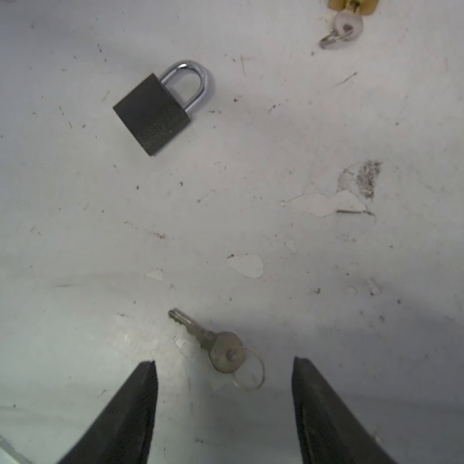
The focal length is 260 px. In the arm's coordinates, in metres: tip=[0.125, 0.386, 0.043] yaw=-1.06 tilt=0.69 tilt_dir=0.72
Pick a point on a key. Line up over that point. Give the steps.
Key: at (208, 341)
Spot straight below the gripper: (228, 354)
Error right in the image ~ -0.009 m
Error up in the image ~ 0.004 m
Image right, in the arm's axes = (cos(yaw), sin(yaw)) = (cos(-1.06), sin(-1.06)) = (0.489, -0.872)
Image up, in the arm's axes = (-sin(yaw), cos(yaw)) = (0.872, 0.489)
Move = error right * image right + error up * image up = -0.009 * (0.489, -0.872) + 0.004 * (0.872, 0.489) = (-0.001, 0.010) m
New position = tip + move = (0.125, 0.386) + (-0.001, 0.010) = (0.124, 0.396) m
Distance to move = sqrt((-0.001)**2 + 0.010**2) = 0.010 m
Lined up before moving (within 0.02 m)? 0.010 < 0.02, so yes
